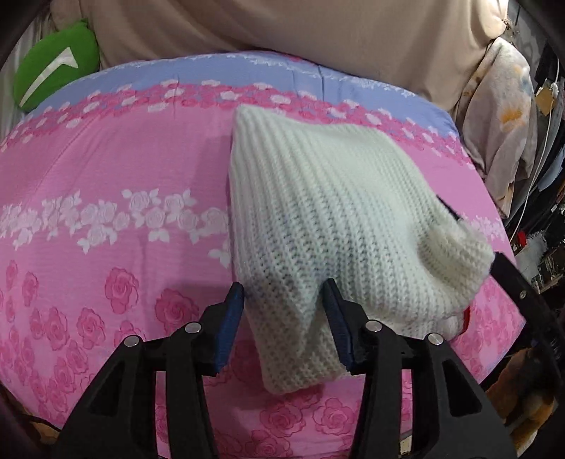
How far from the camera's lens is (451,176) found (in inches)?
13.50

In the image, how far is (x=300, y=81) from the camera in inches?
15.57

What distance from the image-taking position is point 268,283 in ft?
0.403

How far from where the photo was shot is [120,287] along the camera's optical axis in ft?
0.445

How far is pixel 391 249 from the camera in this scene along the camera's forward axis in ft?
0.409

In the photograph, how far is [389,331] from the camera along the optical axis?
0.070m

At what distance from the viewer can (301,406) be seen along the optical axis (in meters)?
0.118

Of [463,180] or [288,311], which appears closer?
[288,311]

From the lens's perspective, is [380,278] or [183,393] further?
[380,278]

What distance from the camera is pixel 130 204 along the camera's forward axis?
0.176 m

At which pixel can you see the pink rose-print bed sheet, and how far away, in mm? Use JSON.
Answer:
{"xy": [106, 170], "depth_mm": 188}

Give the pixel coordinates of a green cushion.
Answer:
[53, 74]

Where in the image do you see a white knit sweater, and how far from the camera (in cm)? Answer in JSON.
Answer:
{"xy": [328, 212], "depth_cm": 13.1}

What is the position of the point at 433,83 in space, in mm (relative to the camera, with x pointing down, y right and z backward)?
(-464, 485, -451)

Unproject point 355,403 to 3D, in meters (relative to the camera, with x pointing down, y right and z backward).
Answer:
(0.137, 0.058, -0.123)

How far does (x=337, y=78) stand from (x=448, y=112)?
18.15 inches

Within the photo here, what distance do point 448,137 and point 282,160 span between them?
0.601m

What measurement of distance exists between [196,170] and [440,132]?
2.068 ft

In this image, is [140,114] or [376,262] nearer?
[376,262]

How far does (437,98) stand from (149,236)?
835mm
